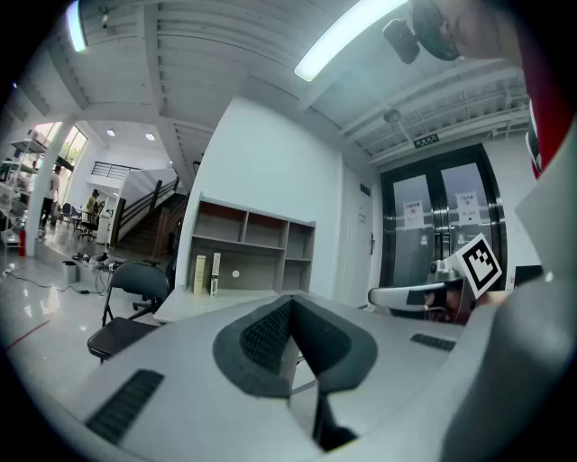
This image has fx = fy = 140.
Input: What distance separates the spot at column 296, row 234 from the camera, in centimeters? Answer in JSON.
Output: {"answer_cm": 114.4}
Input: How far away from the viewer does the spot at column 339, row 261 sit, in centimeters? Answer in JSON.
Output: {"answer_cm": 145.7}
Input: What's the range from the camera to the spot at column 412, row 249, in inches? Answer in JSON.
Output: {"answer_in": 65.5}
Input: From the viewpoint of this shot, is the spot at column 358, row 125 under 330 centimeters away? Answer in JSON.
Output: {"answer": true}
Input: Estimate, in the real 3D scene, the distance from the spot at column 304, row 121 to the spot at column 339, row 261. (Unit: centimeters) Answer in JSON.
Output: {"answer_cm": 165.1}
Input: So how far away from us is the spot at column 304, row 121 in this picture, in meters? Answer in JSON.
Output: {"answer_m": 1.310}
